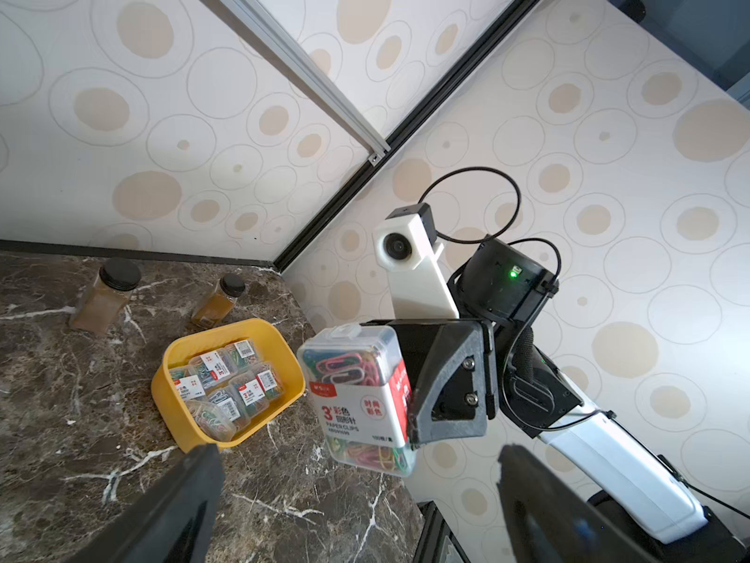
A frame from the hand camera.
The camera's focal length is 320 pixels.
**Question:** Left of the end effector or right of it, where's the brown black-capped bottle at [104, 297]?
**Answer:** left

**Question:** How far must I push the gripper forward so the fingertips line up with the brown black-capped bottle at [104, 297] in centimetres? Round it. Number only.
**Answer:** 29

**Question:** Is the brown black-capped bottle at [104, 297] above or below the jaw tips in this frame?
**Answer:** above

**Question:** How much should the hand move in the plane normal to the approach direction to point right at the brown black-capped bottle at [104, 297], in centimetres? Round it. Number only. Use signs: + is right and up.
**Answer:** -32, -11

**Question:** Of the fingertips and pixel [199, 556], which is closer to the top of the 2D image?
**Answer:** the fingertips

